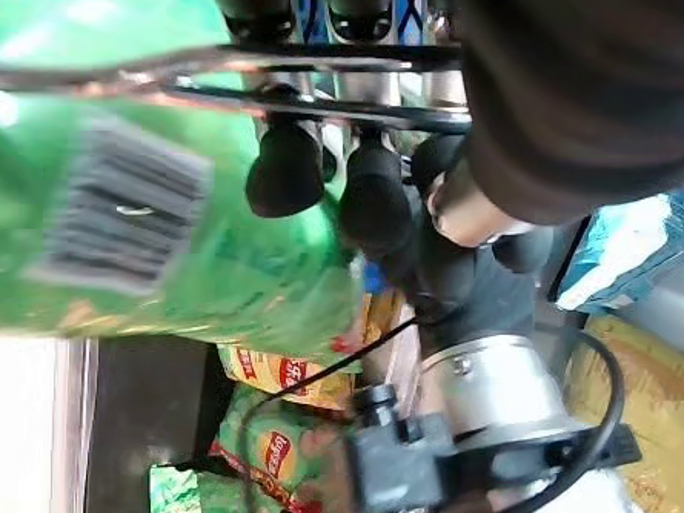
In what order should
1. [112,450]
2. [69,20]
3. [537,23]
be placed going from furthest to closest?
[112,450] > [69,20] > [537,23]

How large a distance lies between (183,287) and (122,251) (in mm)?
32

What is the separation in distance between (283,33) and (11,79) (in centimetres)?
7.7

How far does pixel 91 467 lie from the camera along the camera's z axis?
0.677m

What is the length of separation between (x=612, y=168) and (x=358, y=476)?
0.523 ft

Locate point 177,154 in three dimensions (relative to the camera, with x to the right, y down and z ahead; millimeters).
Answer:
(-57, -36, 173)

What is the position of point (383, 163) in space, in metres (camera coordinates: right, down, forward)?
(0.011, -0.025, 0.128)

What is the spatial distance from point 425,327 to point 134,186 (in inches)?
6.34

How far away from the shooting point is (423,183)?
5.36 inches

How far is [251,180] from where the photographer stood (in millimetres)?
122

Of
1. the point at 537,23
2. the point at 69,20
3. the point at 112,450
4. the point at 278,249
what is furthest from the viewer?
the point at 112,450

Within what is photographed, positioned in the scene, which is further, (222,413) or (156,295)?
(222,413)

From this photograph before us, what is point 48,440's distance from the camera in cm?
64.4

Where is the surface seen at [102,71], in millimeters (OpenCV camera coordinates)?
(-62, -48, 130)

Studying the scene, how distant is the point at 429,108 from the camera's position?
121 mm

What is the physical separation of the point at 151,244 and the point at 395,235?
4.05 inches

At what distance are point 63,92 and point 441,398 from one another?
198 millimetres

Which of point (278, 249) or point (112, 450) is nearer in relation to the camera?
point (278, 249)

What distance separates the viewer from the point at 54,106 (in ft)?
0.482

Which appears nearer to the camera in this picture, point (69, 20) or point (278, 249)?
point (69, 20)

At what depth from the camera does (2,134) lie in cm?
14.0

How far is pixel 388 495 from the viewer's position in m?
0.184

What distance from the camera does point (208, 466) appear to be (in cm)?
75.6
